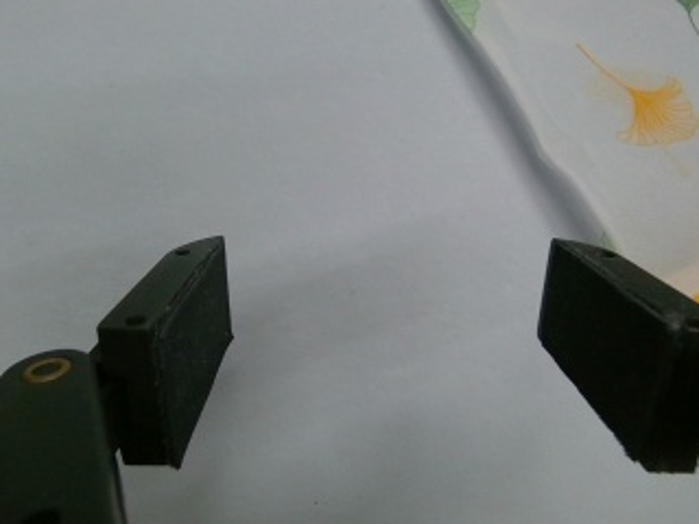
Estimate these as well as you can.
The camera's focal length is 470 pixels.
Which one's nearer, the spot at pixel (403, 278) or the spot at pixel (586, 212)?
(A) the spot at pixel (586, 212)
(B) the spot at pixel (403, 278)
B
Say the depth of the spot at pixel (304, 361).
(A) 8 cm
(B) 13 cm
B
Please compute the straight-line distance between the spot at pixel (595, 36) and the spot at pixel (191, 160).
(A) 27 cm
(B) 19 cm
(C) 39 cm
B
Can you tell me whether the spot at pixel (595, 36) or the spot at pixel (455, 461) is closer to the camera?
(A) the spot at pixel (595, 36)
(B) the spot at pixel (455, 461)
B
Camera-to-spot at pixel (191, 160) range?
(A) 15 cm
(B) 8 cm
(C) 27 cm
(D) 47 cm
A
How much distance separates the camera from the spot at pixel (333, 186)?
(A) 16 cm
(B) 4 cm
(C) 8 cm
(D) 29 cm
A
